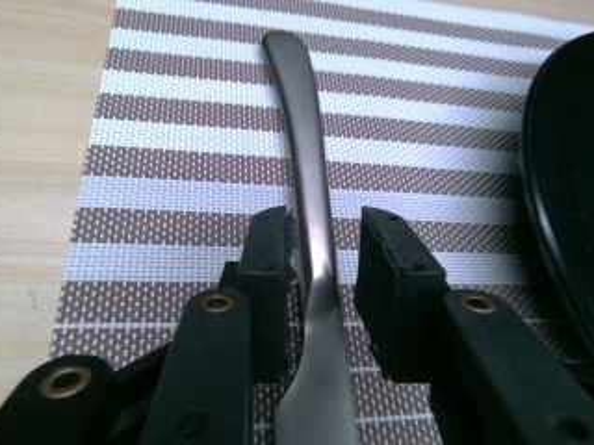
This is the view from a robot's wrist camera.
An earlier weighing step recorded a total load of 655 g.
Relative to the camera, is point 297,39 nearer than point 82,197? Return a boolean.
Answer: false
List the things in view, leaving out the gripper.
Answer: A dark metal knife, part of a black rounded dish, a striped placemat and a light wooden surface are in view.
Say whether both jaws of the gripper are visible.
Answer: Yes, both jaws of the gripper are visible.
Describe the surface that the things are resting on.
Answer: They are on a woven mat with brown and white stripes, laid on a light wooden surface.
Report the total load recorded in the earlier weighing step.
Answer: The total load recorded was 655 g.
